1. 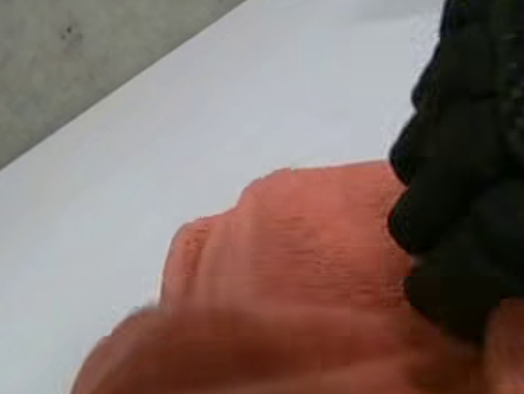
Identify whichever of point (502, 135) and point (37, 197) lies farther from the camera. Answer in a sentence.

I think point (37, 197).

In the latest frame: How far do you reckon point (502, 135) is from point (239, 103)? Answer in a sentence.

I get 421 mm.

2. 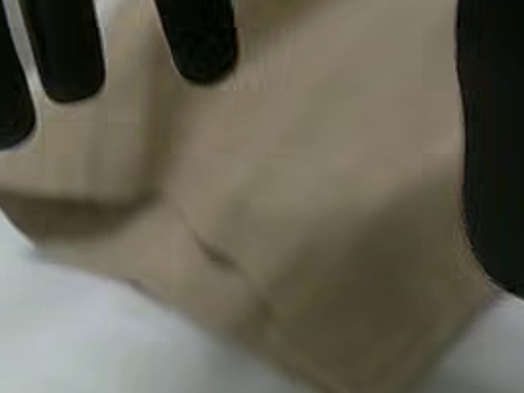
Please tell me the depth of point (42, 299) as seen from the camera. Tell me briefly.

Estimated at 318 mm.

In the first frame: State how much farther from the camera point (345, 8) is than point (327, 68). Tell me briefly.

102 mm, approximately.

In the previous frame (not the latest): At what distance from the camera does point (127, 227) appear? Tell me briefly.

About 467 mm.

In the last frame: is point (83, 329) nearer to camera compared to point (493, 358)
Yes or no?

no

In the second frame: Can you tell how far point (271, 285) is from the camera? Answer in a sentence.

The camera is 231 mm from point (271, 285).

